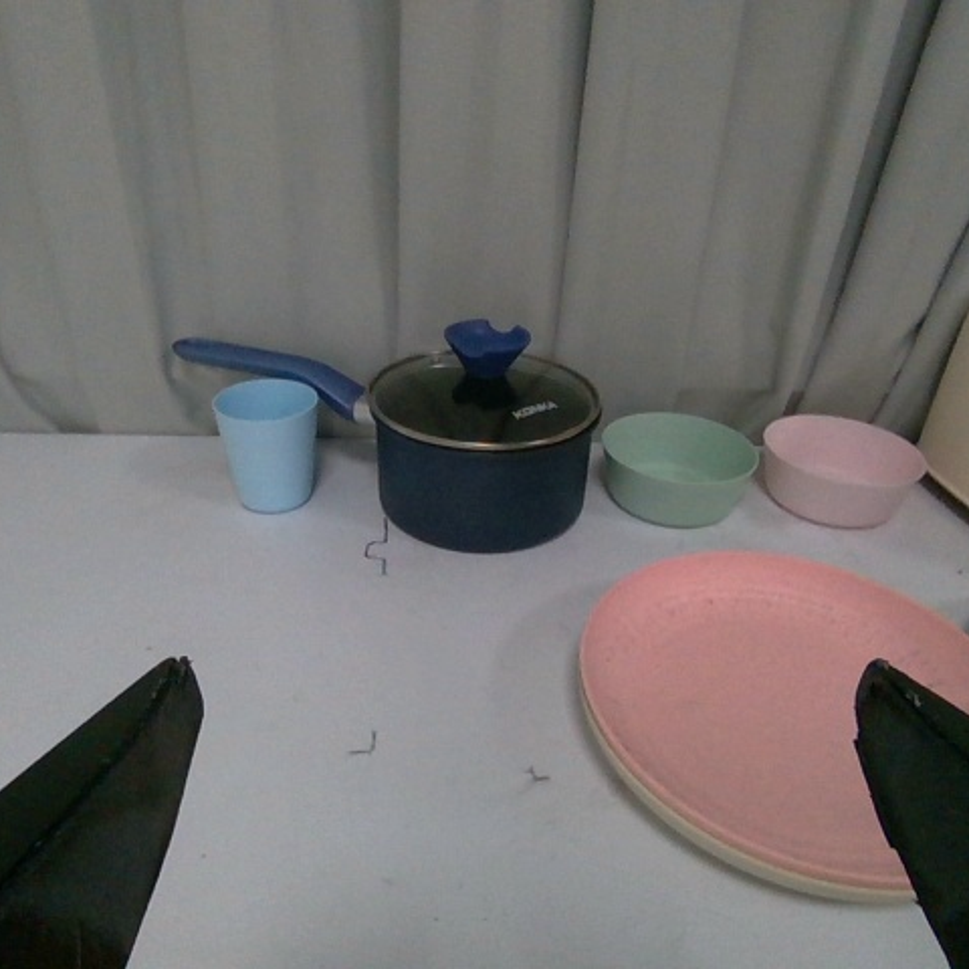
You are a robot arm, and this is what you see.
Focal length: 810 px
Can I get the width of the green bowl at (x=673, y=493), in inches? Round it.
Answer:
4
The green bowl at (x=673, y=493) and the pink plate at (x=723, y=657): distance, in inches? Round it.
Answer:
6
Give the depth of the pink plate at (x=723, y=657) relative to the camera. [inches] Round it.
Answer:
19
